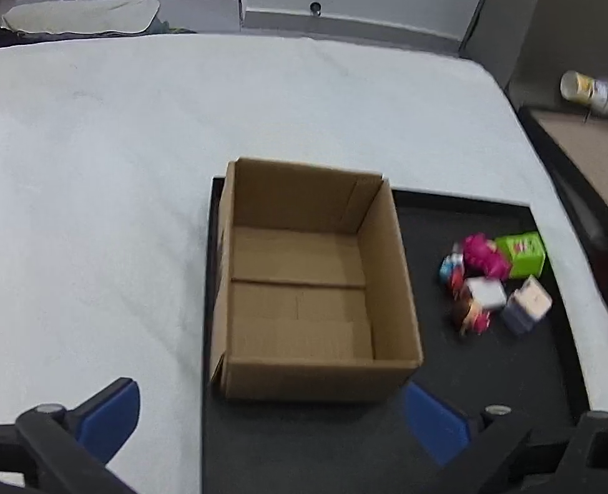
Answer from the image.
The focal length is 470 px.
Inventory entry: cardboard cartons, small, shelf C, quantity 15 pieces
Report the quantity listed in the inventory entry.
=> The listed quantity is 15 pieces.
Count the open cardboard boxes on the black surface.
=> There is one open cardboard box.
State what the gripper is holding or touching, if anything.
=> Nothing; it is empty.
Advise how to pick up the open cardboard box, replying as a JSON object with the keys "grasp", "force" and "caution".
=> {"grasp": "pinch one of the upright side walls near its top edge", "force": "gentle", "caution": "avoid crushing or bending the thin cardboard"}
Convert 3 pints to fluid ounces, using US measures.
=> Three US pints equal 48 US fluid ounces.
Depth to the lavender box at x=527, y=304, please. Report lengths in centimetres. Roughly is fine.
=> 45 centimeters
